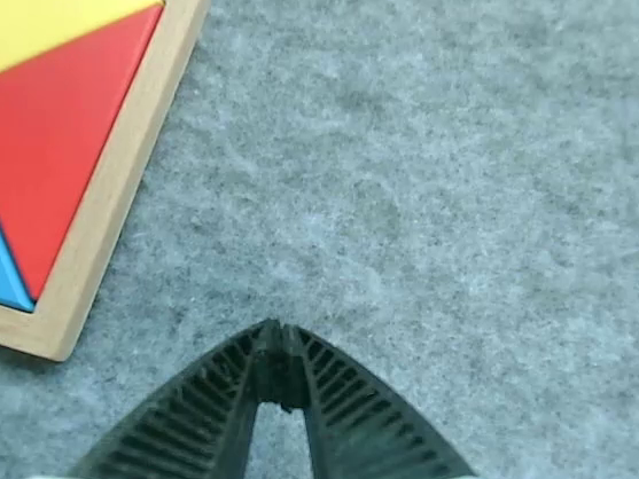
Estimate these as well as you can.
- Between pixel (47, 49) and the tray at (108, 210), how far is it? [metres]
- 0.054 meters
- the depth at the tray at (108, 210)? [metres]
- Around 0.145 meters.
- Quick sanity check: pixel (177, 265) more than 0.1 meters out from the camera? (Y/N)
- Y.
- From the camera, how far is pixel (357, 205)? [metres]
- Estimated at 0.155 meters.
